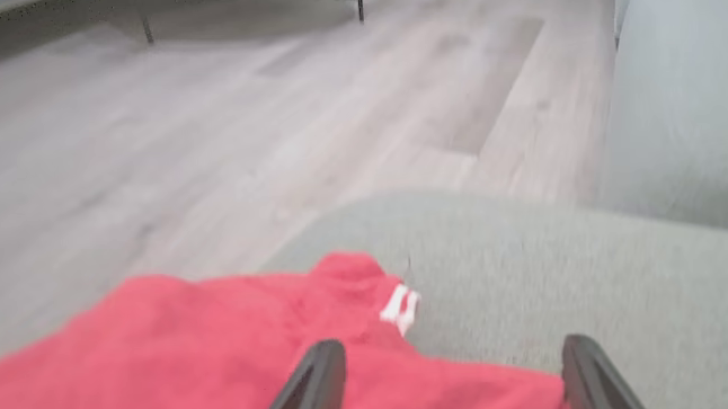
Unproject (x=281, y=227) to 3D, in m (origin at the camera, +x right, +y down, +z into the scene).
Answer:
(-0.143, 0.043, 1.013)

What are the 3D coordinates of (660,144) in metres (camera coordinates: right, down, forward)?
(0.292, -0.062, 0.524)

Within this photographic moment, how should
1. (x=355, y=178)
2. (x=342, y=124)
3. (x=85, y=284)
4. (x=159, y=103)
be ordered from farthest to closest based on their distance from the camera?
(x=159, y=103) → (x=342, y=124) → (x=355, y=178) → (x=85, y=284)

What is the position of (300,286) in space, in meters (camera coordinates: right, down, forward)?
(-0.025, 0.034, 0.227)

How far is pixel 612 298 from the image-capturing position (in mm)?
251

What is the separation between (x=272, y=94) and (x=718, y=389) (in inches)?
57.75

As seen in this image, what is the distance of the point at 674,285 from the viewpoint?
0.26 metres

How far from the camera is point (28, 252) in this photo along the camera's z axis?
1001 mm

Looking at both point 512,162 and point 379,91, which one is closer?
point 512,162

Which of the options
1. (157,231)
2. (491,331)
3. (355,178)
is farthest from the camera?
(355,178)

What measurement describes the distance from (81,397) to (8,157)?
1.37 m

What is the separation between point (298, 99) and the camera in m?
1.53

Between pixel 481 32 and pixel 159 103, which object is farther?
pixel 481 32

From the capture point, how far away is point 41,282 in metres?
0.93

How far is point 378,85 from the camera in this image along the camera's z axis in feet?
5.25

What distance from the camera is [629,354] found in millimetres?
215

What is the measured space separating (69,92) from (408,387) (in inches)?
67.95

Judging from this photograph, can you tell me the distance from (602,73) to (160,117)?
1.21 metres

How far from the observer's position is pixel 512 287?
26.6cm

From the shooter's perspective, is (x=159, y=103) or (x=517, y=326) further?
(x=159, y=103)

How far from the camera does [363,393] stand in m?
0.16

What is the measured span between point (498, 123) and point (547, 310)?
1154 mm

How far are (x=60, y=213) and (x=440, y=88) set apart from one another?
955 millimetres
